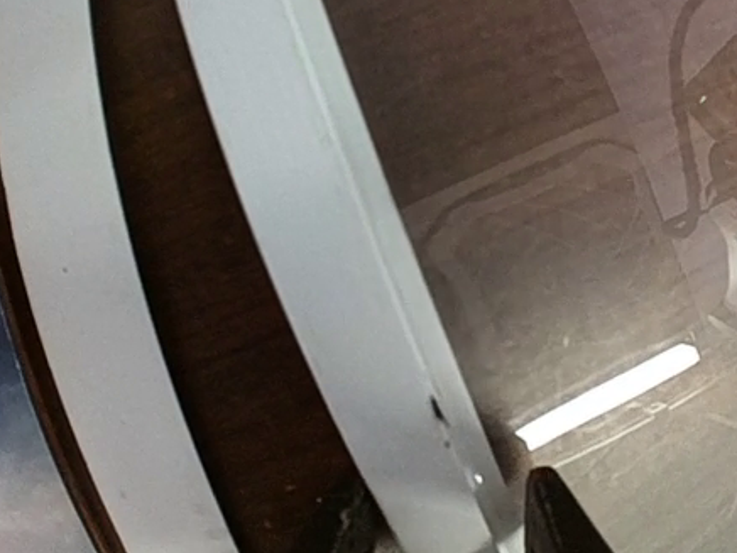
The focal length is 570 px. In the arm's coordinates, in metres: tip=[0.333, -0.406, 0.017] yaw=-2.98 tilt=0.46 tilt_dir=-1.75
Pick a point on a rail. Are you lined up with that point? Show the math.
Rail: pixel (278, 115)
Where the gripper would land: (451, 492)
Error right in the picture ≈ -0.028 m
Error up in the picture ≈ 0.064 m
Picture right, in the arm's axes = (cos(yaw), sin(yaw)) = (cos(-2.98), sin(-2.98)) = (-0.987, -0.161)
Picture up, in the arm's axes = (-sin(yaw), cos(yaw)) = (0.161, -0.987)
Move = error right · picture right + error up · picture up = -0.028 · (-0.987, -0.161) + 0.064 · (0.161, -0.987) = (0.038, -0.059) m
Goal = tip + move = (0.333, -0.406) + (0.038, -0.059) = (0.371, -0.465) m
Length of the move = √(0.038² + (-0.059)²) = 0.070 m
Lined up (within 0.02 m)? 0.070 ≥ 0.02, so no
